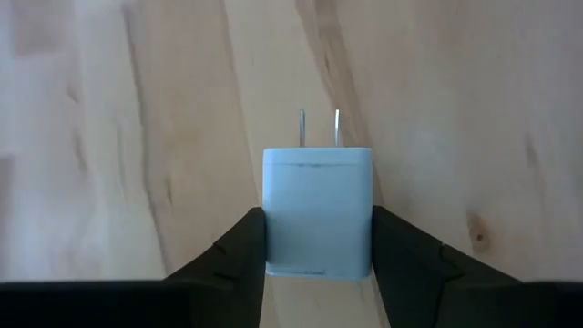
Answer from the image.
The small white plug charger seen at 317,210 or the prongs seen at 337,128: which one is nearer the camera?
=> The small white plug charger.
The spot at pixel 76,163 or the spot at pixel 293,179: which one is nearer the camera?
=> The spot at pixel 293,179.
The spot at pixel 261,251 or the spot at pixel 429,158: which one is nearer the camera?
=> The spot at pixel 261,251.
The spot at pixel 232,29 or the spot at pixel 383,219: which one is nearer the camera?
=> The spot at pixel 383,219.
